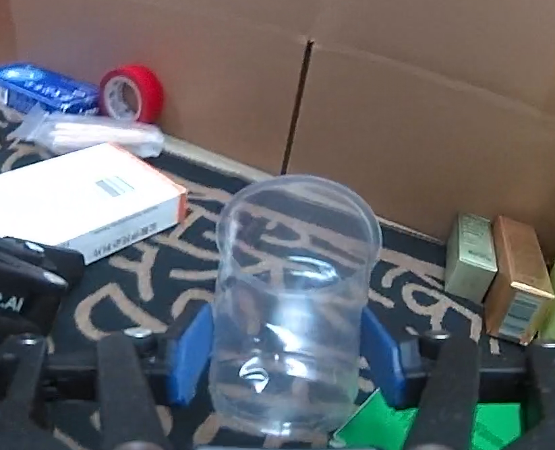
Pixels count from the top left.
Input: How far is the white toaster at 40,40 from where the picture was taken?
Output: I'd need a view that shows the white toaster, and this one doesn't.
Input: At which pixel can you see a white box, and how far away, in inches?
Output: 61,205, 8.7 in
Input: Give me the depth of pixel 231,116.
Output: 13.2 in
